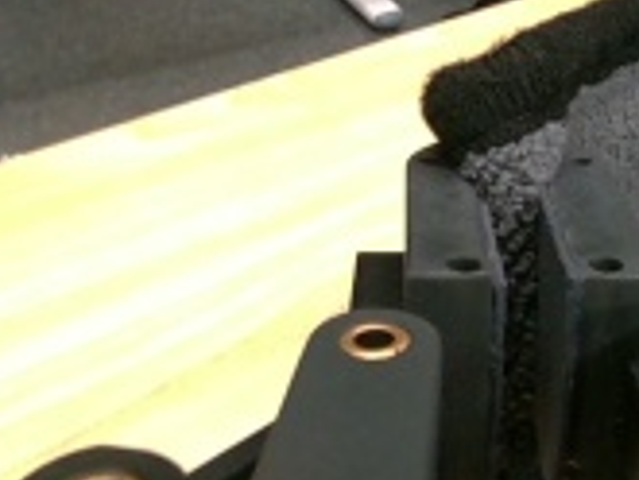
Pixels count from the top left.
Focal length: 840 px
Of pixel x=489, y=458 and the floor seen at x=75, y=13, which is a longer way from the camera?
A. the floor seen at x=75, y=13 B. pixel x=489, y=458
A. the floor seen at x=75, y=13
Camera-to-pixel x=404, y=377 range?
0.2 feet
what depth is pixel x=1, y=21 at
A. 4.7 feet B. 47.1 feet C. 10.2 feet D. 21.9 feet
A. 4.7 feet
Along the viewing direction, how far away is pixel x=87, y=218?
A. 1.8 feet B. 1.1 feet C. 0.6 feet D. 0.4 feet
B. 1.1 feet
How far do you reckon pixel x=87, y=218 is from the floor seen at x=75, y=13?
A. 8.1 feet B. 4.1 feet C. 2.1 feet
B. 4.1 feet
